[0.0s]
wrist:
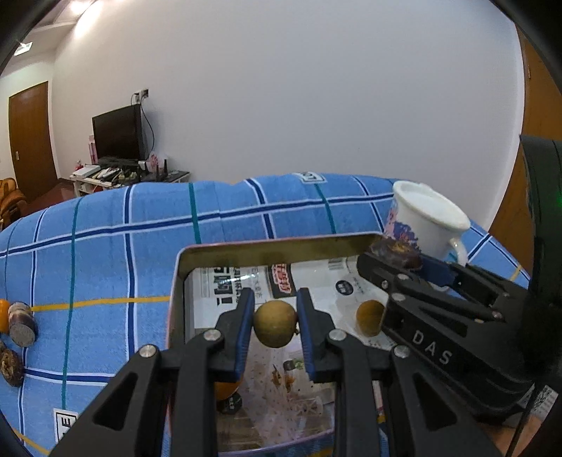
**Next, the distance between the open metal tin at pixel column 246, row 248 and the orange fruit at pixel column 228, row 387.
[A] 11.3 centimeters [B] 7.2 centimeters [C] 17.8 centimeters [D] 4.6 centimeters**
A

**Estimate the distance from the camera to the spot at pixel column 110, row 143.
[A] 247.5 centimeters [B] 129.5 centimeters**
B

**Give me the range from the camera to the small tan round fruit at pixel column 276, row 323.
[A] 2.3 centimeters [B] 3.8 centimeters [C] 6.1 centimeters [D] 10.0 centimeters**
D

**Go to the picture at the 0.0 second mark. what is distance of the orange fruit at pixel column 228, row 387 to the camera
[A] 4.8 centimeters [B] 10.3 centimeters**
B

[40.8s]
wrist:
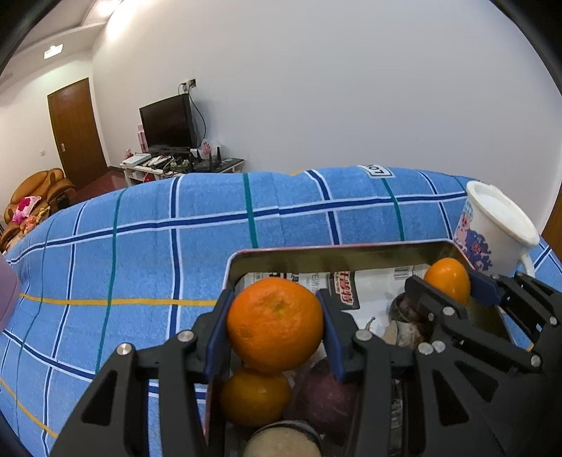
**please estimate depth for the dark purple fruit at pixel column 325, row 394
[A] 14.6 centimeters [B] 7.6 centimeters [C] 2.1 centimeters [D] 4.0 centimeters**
B

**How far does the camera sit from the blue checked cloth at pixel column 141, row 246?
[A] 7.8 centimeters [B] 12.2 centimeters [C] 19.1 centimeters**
C

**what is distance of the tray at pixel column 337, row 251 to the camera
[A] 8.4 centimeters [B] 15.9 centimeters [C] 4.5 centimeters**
B

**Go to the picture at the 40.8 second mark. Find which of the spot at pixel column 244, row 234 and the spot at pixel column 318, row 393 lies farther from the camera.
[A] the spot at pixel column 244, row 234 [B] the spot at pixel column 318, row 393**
A

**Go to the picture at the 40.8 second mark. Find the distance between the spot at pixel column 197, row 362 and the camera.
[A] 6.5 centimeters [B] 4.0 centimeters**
A

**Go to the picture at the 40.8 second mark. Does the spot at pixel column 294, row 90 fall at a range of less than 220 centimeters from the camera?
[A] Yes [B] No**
A

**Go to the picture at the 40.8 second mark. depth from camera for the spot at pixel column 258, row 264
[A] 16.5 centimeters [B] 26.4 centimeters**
A

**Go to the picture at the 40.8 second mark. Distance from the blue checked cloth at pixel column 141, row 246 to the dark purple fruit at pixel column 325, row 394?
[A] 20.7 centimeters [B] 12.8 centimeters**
A

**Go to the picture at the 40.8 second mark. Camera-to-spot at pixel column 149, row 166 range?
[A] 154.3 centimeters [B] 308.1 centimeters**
A

